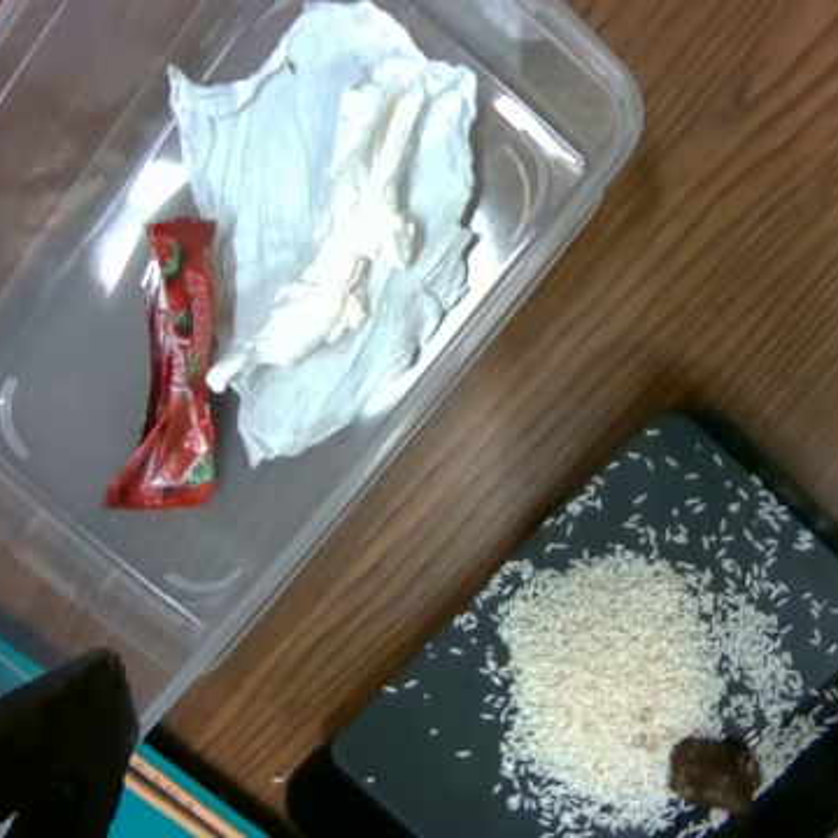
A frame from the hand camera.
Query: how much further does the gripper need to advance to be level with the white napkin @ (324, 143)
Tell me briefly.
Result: 27.1 cm along the approach axis.
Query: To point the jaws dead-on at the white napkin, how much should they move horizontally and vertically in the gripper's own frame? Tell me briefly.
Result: 7.4 cm left and 4.3 cm up.
